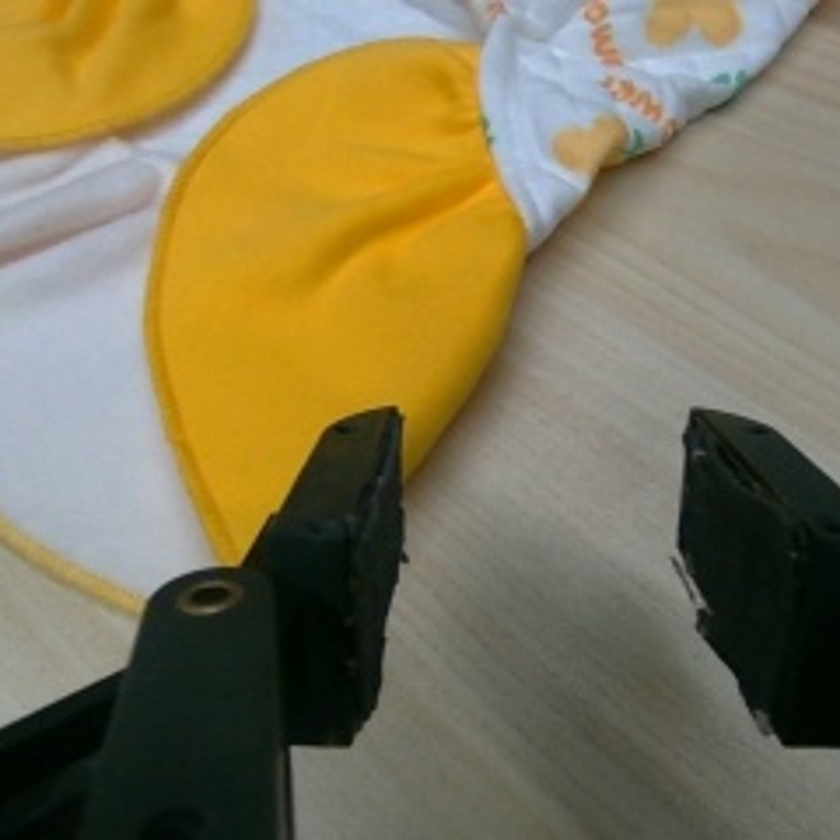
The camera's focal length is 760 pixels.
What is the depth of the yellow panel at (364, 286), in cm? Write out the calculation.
Physical size: about 7.5 cm
Opposite edges: (147, 342), (523, 246)
Size in the image = sqrt((523 - 147)^2 + (342 - 246)^2) = 388 px
Distance from the camera = focal length * physical size / size in the image = 760 * 7.5 / 388 = 14.7 cm
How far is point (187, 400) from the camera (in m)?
0.138
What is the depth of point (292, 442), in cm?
12.7
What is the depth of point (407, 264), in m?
0.149
